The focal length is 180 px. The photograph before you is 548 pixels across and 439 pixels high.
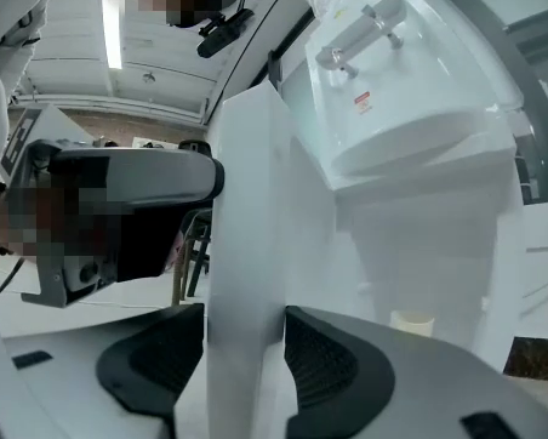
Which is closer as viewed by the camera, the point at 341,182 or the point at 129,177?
the point at 129,177

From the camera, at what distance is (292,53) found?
165.6 centimetres

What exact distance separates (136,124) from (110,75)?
40.38 inches

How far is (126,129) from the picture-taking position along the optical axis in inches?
99.76

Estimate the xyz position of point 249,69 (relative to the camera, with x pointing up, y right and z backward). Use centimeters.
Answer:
(210.6, -27.4, -213.6)

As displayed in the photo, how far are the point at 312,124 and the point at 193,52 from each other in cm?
227.3

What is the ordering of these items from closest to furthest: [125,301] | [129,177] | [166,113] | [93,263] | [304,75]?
[129,177] < [93,263] < [125,301] < [304,75] < [166,113]

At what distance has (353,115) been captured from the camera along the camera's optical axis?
1.069 ft

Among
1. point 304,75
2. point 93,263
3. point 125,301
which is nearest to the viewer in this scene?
point 93,263

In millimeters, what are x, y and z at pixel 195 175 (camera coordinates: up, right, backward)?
(20, -35, -77)

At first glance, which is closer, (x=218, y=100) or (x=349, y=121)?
(x=349, y=121)

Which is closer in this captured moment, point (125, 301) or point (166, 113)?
point (125, 301)

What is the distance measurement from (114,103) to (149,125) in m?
0.79

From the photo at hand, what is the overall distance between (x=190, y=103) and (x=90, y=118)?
202.6cm

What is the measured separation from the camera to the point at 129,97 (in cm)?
246.5

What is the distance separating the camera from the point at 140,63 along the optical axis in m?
1.84

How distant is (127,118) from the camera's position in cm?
254.4

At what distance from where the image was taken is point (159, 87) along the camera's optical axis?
2.46m

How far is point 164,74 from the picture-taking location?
220.2cm

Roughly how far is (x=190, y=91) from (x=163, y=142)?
1.08 metres

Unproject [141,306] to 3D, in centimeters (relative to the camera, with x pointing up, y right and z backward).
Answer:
(-37.6, -54.9, -60.6)

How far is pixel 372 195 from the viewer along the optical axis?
0.29 m

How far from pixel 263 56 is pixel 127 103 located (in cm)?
247.4
